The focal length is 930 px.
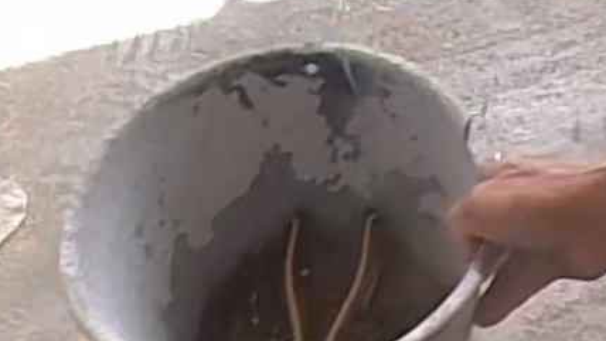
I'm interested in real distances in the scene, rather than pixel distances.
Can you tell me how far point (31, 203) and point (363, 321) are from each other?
36.1 cm

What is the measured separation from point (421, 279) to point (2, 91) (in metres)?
0.524

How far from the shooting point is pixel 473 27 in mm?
952

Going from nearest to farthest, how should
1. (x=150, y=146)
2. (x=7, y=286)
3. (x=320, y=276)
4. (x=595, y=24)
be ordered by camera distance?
(x=150, y=146) → (x=320, y=276) → (x=7, y=286) → (x=595, y=24)

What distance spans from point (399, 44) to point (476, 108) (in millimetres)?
124

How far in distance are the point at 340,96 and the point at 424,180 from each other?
0.295 ft

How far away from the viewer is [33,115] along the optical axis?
978mm

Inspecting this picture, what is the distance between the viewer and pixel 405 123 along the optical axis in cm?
68.9

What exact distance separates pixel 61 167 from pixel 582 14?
1.760 feet

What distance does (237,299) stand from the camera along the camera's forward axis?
2.394ft

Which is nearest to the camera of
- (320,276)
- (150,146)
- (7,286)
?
(150,146)

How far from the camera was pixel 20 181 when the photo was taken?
2.999 ft

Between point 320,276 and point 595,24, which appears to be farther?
point 595,24

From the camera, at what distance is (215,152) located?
0.705 metres

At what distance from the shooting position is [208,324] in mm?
709

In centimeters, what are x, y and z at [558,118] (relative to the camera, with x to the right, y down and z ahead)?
(23.4, -4.8, 84.4)

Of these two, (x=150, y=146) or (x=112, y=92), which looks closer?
(x=150, y=146)

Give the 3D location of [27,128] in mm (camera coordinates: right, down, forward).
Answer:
(-274, -42, 965)

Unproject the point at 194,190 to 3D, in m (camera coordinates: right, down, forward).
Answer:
(-0.080, 0.015, 0.707)

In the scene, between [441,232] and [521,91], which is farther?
[521,91]

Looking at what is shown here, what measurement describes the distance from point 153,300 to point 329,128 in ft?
0.594

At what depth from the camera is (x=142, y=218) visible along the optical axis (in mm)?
670

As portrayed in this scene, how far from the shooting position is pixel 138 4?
4.391 feet
